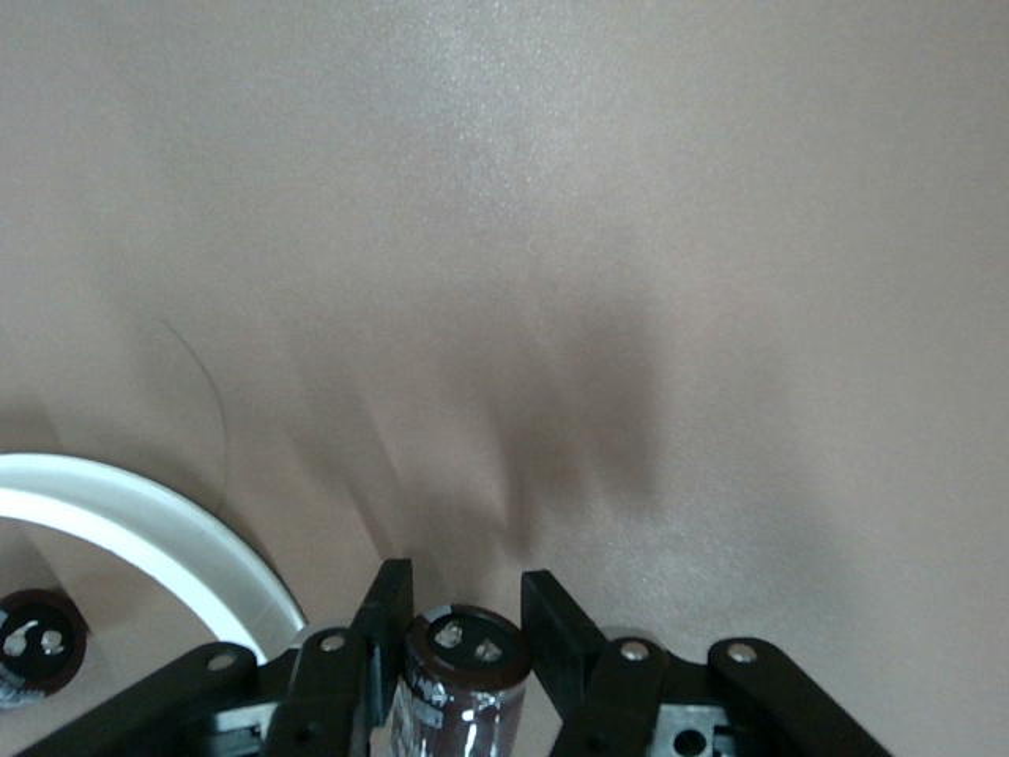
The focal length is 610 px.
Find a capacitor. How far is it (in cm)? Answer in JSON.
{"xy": [467, 658], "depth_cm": 12.5}
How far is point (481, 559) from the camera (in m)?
0.172
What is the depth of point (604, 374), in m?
0.160
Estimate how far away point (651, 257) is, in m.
0.153
